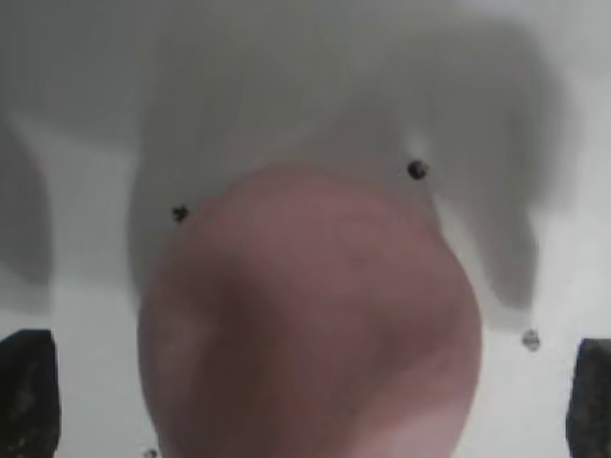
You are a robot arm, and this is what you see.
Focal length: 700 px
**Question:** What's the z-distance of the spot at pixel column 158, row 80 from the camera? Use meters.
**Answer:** 0.131

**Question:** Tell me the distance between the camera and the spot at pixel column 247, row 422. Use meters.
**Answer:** 0.108

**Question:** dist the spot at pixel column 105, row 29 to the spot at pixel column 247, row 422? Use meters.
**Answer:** 0.074

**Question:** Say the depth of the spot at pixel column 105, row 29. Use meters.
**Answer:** 0.128

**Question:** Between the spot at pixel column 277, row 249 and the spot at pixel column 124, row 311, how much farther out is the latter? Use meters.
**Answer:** 0.035

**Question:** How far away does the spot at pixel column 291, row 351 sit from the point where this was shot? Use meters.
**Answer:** 0.107

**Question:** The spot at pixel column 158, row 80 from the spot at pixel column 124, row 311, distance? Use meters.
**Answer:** 0.048

